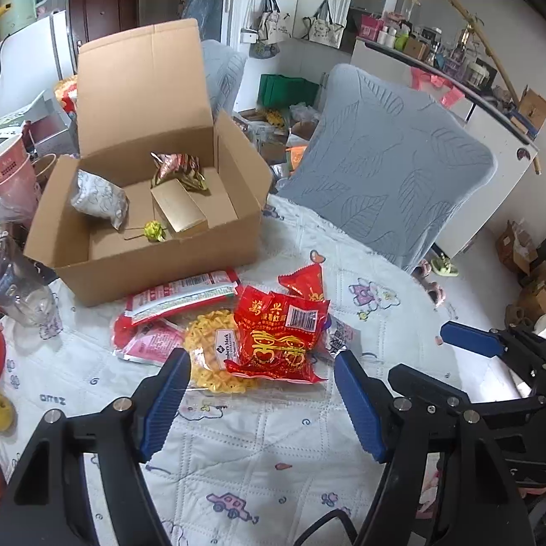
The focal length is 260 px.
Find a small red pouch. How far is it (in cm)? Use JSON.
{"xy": [303, 281], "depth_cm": 27.8}
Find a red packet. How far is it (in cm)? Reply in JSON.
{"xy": [282, 336], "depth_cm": 23.7}
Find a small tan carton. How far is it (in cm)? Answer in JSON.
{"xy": [177, 206], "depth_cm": 31.5}
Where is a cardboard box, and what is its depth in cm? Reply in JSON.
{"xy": [160, 269], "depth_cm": 26.3}
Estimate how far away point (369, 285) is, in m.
0.325
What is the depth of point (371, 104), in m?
0.450
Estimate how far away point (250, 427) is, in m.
0.223
